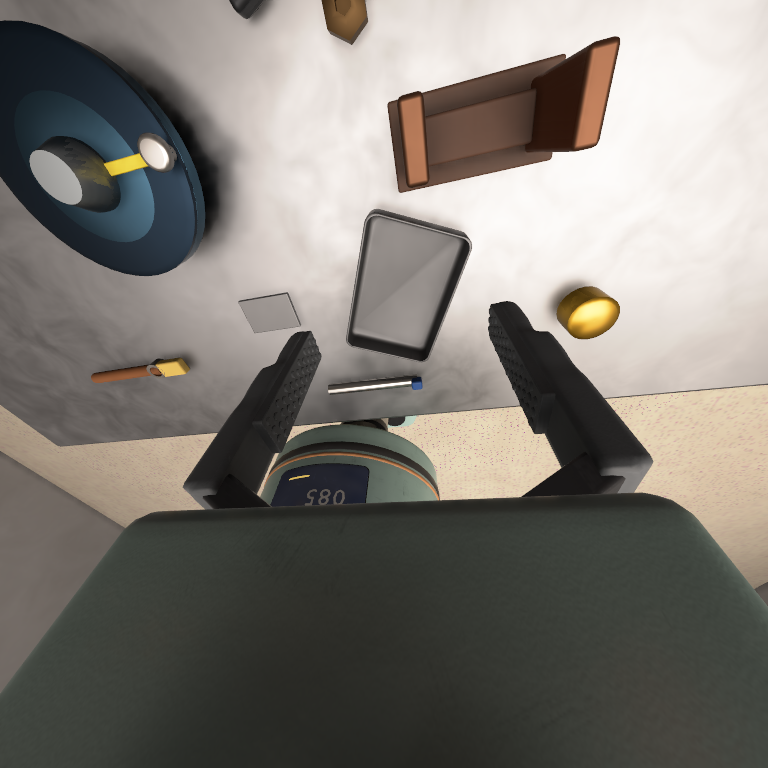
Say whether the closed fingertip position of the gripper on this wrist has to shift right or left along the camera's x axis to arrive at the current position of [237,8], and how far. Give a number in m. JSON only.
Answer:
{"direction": "left", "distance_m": 0.103}

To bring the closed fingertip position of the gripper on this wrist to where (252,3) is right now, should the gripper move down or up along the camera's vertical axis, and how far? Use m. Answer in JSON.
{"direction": "up", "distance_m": 0.227}

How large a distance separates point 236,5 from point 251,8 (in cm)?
1.1

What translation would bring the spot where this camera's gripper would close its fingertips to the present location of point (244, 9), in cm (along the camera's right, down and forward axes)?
(-9.9, -22.4, 5.4)

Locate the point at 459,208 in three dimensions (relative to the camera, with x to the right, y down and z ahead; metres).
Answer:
(0.070, -0.162, 0.261)

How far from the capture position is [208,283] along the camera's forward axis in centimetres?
32.2

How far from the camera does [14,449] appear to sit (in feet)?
6.776

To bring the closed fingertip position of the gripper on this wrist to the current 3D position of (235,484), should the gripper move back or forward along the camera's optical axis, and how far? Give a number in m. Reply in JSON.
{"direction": "back", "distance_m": 0.060}

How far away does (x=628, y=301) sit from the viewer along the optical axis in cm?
30.5

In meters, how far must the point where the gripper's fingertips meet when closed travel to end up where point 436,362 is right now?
0.245

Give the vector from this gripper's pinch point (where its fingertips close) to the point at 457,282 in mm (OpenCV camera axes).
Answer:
(65, -75, 143)

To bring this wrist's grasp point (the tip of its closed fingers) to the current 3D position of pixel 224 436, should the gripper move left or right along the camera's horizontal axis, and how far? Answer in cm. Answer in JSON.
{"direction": "left", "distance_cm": 5.5}

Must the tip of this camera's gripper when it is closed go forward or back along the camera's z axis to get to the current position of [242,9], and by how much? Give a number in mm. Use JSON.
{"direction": "forward", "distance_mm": 54}

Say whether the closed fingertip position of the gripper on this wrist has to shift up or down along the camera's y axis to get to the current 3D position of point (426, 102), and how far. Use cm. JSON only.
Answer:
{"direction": "up", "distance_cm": 17.8}

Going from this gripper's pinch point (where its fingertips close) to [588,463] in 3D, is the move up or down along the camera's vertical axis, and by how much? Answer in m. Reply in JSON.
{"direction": "down", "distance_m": 0.041}

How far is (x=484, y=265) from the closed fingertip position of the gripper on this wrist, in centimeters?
21.0

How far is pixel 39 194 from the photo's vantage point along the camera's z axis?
236 millimetres

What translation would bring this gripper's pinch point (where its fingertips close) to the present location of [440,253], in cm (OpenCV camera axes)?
(5.0, -10.7, 15.2)
